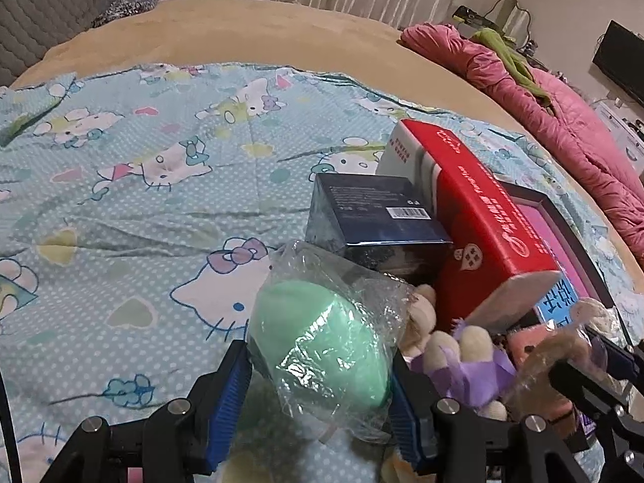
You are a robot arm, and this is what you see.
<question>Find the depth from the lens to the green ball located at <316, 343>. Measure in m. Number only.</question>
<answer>0.095</answer>
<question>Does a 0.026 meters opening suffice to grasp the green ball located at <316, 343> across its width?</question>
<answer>Nope</answer>
